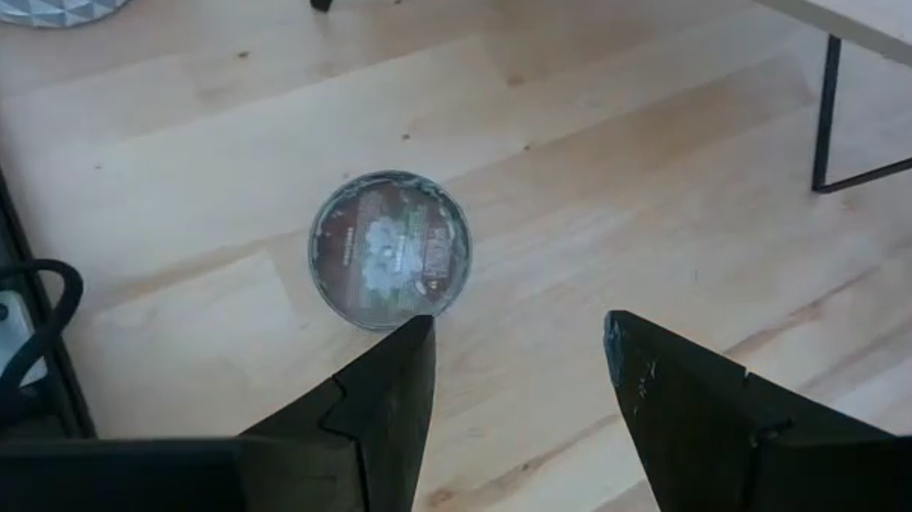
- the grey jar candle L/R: left
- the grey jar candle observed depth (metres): 0.233
